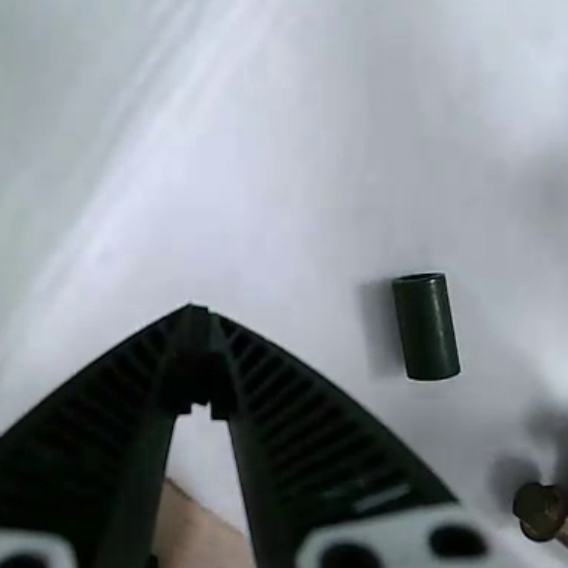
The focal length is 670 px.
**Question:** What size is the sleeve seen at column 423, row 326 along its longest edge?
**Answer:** 36 mm

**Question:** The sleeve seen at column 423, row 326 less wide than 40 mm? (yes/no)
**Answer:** Yes

